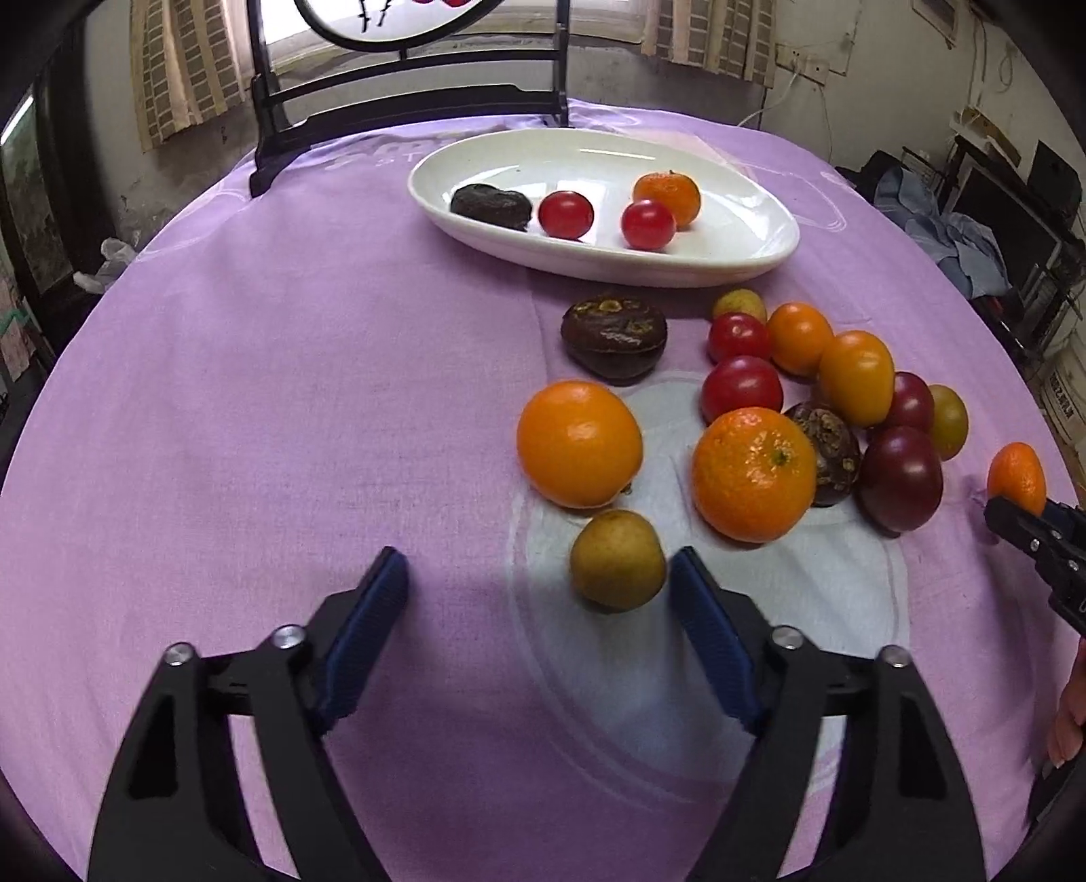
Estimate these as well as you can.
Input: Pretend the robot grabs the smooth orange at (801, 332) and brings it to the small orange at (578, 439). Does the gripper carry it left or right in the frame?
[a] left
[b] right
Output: a
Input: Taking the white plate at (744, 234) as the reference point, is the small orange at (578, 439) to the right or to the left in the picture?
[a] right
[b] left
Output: b
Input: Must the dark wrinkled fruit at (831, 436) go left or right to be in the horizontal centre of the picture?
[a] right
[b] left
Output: b
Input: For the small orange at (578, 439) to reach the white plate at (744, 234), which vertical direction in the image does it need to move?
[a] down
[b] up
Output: b
